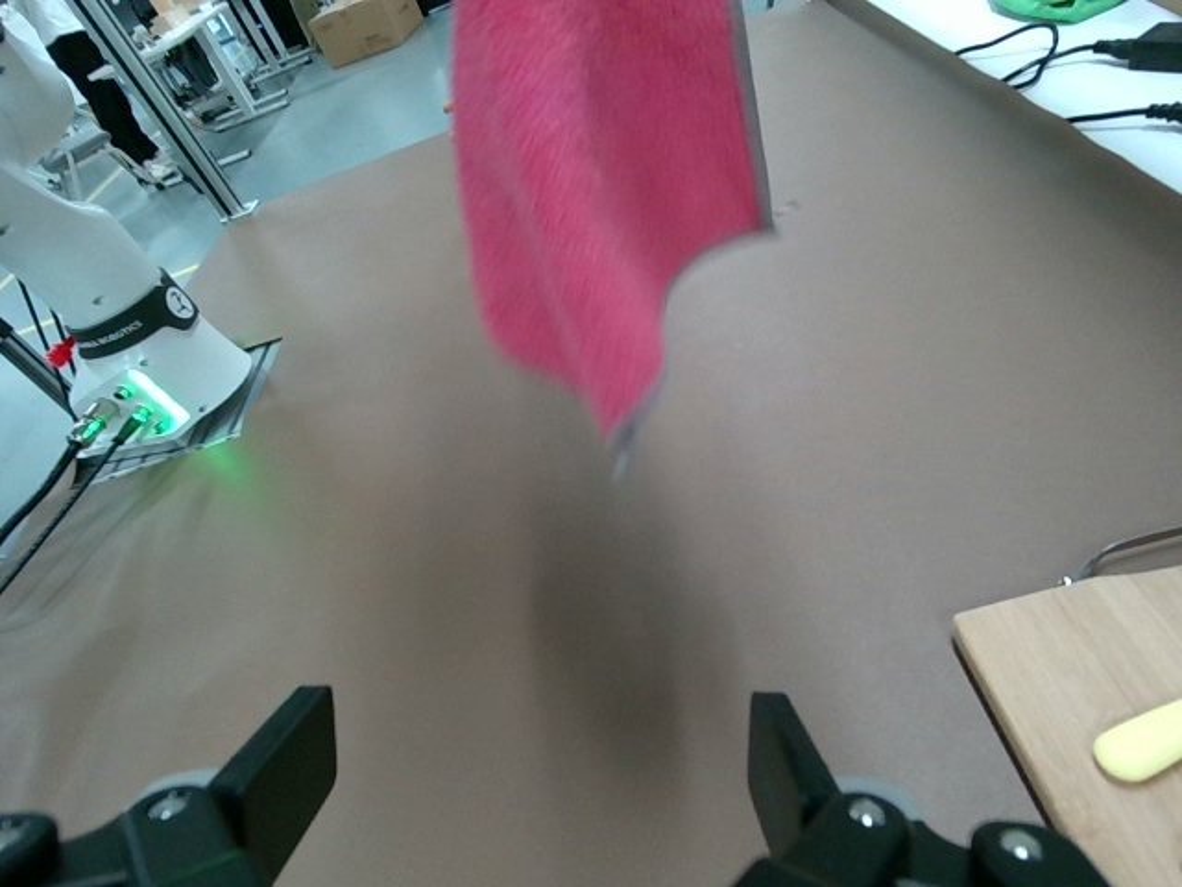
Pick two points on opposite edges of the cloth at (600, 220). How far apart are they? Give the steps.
Physical size ≈ 11.9 cm
Edges: (467, 225), (769, 215)
Size in pixels = √((769 − 467)² + (225 − 215)²) = 302 px
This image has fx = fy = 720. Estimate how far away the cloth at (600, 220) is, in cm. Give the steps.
Distance from the camera = focal length × physical size ÷ size in pixels = 720 × 11.9 ÷ 302 = 28.4 cm
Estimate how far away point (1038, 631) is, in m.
0.373
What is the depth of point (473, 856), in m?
0.392
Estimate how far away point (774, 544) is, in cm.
47.2
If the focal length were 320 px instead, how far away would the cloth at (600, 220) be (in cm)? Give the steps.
Distance from the camera = focal length × physical size ÷ size in pixels = 320 × 11.9 ÷ 302 = 12.6 cm
